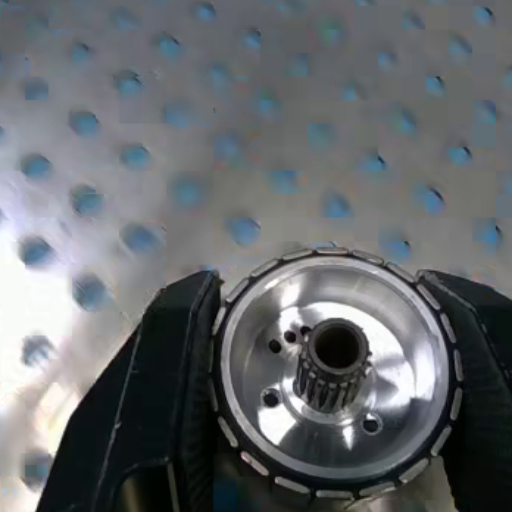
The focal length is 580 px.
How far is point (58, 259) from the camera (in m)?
0.12
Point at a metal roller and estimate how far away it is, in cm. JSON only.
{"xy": [333, 381], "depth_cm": 8.0}
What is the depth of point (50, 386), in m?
0.11
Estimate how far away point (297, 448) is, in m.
0.08
